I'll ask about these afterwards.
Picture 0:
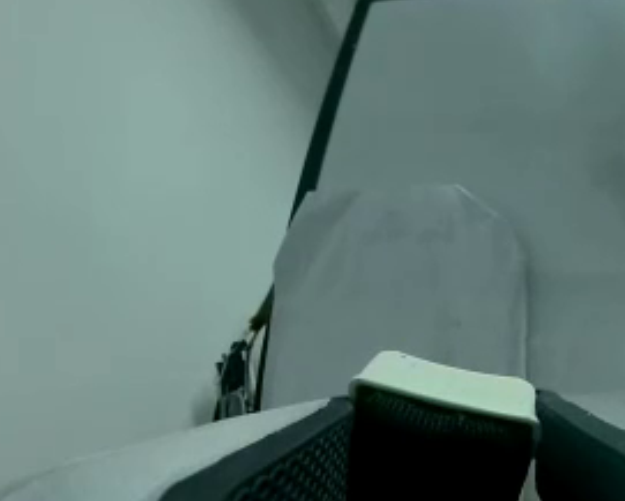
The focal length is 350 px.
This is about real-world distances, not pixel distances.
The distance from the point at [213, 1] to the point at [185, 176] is 936 millimetres.
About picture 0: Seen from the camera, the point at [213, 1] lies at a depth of 1641 millimetres.
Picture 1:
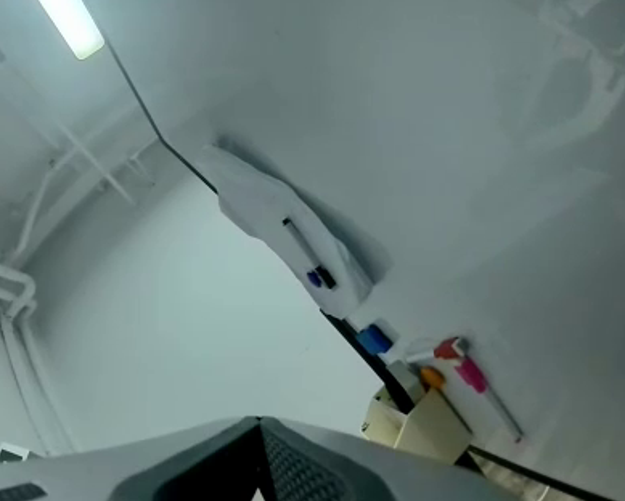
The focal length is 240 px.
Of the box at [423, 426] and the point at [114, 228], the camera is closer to the box at [423, 426].
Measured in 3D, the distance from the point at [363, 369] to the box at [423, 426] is 1367 millimetres.
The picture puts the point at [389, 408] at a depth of 313 millimetres.
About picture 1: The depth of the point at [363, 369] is 1470 millimetres.
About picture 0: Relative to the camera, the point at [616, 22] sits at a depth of 237 millimetres.
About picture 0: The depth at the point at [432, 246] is 254 millimetres.
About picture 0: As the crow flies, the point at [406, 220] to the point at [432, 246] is 30 millimetres.
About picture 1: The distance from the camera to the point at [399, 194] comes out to 156 millimetres.
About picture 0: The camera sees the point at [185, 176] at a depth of 1632 millimetres.
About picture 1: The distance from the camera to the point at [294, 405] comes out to 1328 millimetres.
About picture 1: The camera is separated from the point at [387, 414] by 332 millimetres.
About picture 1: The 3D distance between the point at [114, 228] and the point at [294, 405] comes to 2095 millimetres.
